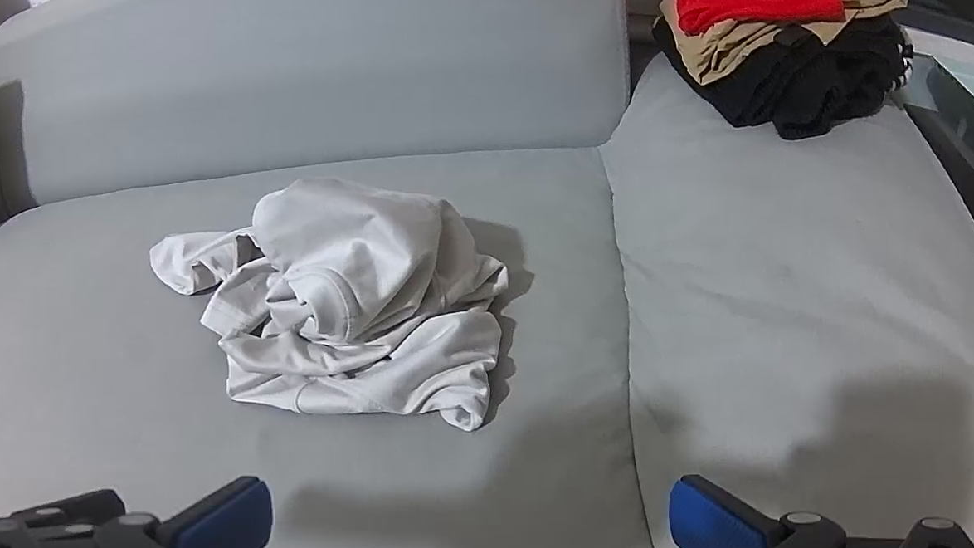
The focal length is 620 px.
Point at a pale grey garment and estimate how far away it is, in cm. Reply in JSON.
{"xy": [353, 298], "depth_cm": 39.3}
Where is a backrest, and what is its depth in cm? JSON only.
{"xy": [426, 32], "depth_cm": 59.8}
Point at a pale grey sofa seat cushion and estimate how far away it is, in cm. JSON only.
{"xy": [57, 374], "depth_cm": 47.4}
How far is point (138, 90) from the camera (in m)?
0.631
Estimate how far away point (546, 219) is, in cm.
55.5
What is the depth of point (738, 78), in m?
0.511
